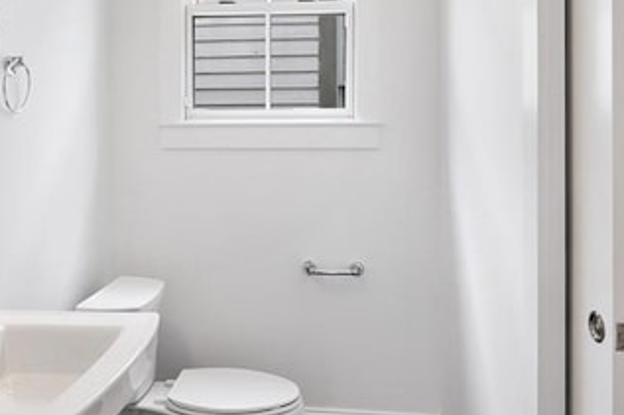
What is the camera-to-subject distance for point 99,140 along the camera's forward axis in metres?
2.32

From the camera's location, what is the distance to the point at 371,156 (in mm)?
2426

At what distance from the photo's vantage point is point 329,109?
2515 mm

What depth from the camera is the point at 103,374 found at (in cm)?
113

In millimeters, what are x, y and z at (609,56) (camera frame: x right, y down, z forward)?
(469, -245, 1073)

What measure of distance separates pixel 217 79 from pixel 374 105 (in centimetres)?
63

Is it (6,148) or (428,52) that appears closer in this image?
(6,148)

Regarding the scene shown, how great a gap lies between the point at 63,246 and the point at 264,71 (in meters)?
1.02

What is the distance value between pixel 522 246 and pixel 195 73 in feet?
5.07

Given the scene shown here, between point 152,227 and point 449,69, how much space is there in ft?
4.01

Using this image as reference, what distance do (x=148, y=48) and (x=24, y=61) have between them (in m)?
0.75

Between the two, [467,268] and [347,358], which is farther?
[347,358]

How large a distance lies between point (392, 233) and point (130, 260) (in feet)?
3.25

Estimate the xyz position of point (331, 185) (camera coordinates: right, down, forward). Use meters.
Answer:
(0.07, -0.09, 2.44)

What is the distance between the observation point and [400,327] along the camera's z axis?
2489 millimetres

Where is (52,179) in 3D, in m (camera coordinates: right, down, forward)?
(-0.79, -0.08, 1.92)

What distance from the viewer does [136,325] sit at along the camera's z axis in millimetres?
1465

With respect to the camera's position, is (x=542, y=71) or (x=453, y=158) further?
(x=453, y=158)

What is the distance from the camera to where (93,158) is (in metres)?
2.26

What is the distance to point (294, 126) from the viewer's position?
2419 millimetres

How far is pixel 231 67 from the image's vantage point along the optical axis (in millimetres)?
2529

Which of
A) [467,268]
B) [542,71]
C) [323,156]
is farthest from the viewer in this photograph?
[323,156]

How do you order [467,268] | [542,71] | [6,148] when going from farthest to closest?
[467,268] → [6,148] → [542,71]
